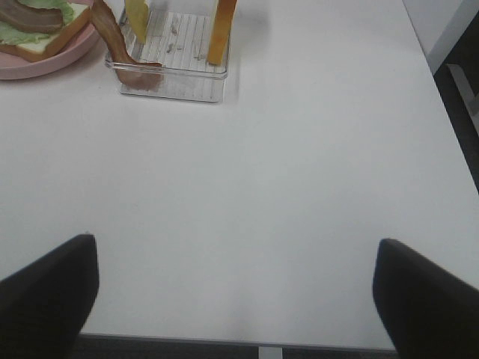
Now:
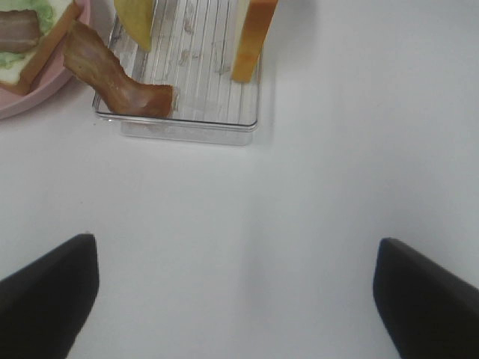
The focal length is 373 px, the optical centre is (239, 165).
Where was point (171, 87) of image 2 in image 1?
[160, 64]
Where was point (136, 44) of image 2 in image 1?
[135, 36]
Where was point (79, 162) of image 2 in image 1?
[86, 110]
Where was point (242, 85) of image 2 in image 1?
[215, 67]
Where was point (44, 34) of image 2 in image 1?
[66, 24]
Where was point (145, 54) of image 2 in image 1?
[141, 45]
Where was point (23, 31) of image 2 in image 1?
[50, 20]
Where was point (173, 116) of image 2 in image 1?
[162, 83]
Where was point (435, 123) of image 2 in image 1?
[357, 94]
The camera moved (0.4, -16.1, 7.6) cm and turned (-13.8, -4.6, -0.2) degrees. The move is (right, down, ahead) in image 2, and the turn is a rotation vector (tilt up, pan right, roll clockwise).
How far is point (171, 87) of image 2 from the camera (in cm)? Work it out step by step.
Match in image 1: (160, 64)
Lens distortion: small
Corrected for the turn = (160, 64) rotated by (13.8, 4.6, 0.2) degrees = (185, -39)
Parallax in y = -39 - 87 = -126 px
Pixels from centre = -39 - 165 = -204 px
Depth = (focal length × move down - pixels from centre × move ahead) / parallax = (373 × (-16.1) - (-204) × 7.6) / (-126) = (-6005.3 - (-1550.4)) / (-126) = -4454.9 / (-126) = 35.4 cm
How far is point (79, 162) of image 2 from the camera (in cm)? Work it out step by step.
Match in image 1: (86, 110)
Lens distortion: small
Corrected for the turn = (86, 110) rotated by (13.8, 4.6, 0.2) degrees = (111, 16)
Parallax in y = 16 - 162 = -146 px
Pixels from centre = 16 - 165 = -149 px
Depth = (focal length × move down - pixels from centre × move ahead) / parallax = (373 × (-16.1) - (-149) × 7.6) / (-146) = (-6005.3 - (-1132.4)) / (-146) = -4872.9 / (-146) = 33.4 cm
